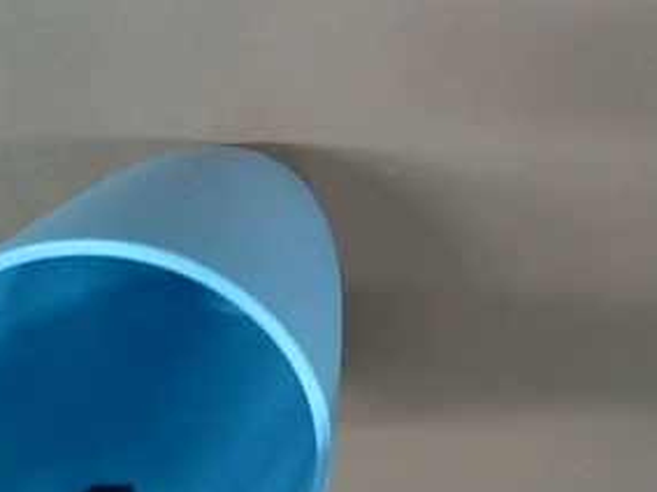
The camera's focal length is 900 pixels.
<question>When you look at this photo, can you tell me which of the two, point x=221, y=221 or point x=147, y=82, is positioned farther away from the camera that took it?</question>
<answer>point x=147, y=82</answer>
<question>Under 50 centimeters from the camera, point x=126, y=121?</question>
<answer>yes</answer>
<question>How distant is point x=551, y=386 from point x=535, y=453 in centimeters? Digits only.</question>
<answer>2.4</answer>
<question>Taking 10 centimeters as the threshold, is point x=10, y=103 beyond it from the camera?</question>
<answer>yes</answer>
